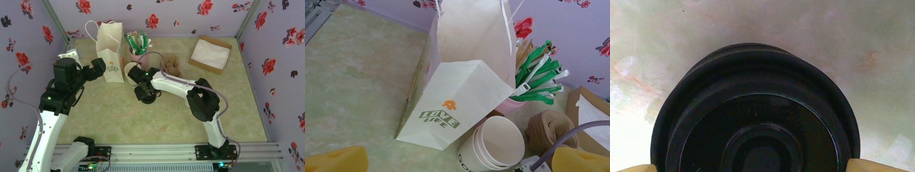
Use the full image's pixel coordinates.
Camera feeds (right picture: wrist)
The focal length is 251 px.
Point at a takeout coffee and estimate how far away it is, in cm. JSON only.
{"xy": [754, 114], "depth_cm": 9.1}
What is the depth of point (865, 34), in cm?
13.4
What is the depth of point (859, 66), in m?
0.137
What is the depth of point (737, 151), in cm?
9.0
